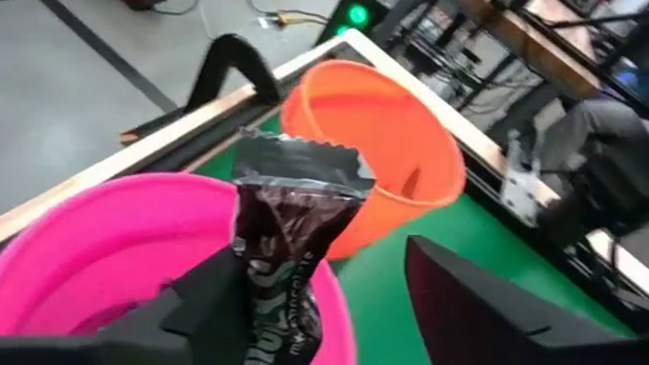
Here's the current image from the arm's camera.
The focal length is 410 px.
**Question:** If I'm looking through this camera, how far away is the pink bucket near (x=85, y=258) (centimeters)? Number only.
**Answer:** 18.8

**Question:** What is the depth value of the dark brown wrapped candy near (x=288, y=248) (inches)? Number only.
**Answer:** 3.2

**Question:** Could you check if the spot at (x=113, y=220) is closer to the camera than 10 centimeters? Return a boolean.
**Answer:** false

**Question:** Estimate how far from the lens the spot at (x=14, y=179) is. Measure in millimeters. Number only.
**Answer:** 1079

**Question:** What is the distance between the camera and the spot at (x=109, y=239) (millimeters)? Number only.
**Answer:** 194

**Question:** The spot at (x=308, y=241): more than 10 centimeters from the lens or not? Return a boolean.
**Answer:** false

